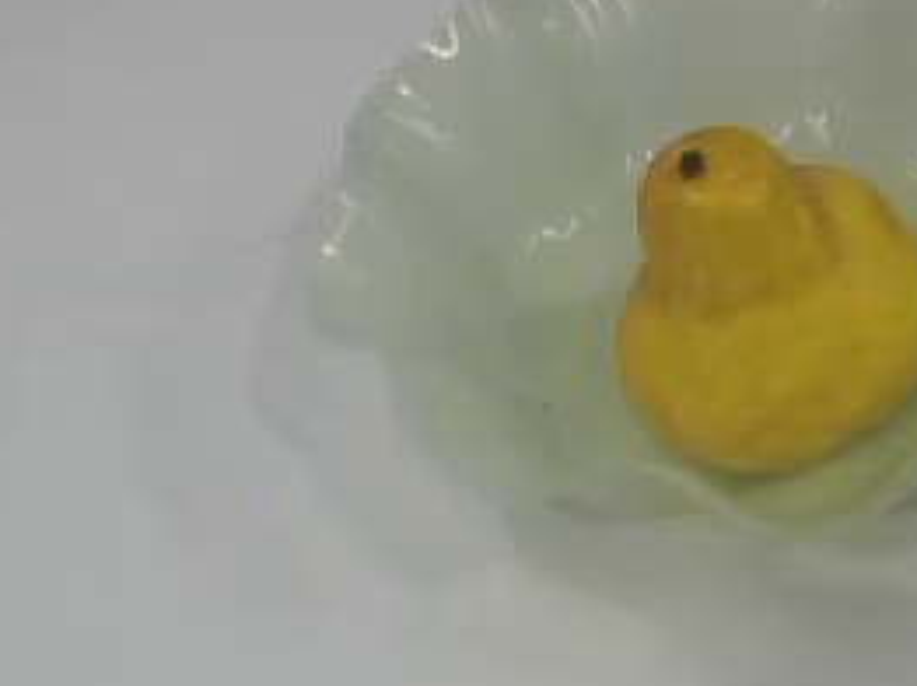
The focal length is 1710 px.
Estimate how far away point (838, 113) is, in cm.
47.6
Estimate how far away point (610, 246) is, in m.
0.474
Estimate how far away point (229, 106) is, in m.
0.553
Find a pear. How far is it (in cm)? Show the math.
Pixel: (771, 306)
Edge pixels: (752, 476), (806, 166)
Size in the image = √((806 − 752)² + (476 − 166)²) = 315 px
Physical size ≈ 7.0 cm
Depth = focal length × physical size / size in the image = 1710 × 7.0 / 315 = 38.0 cm
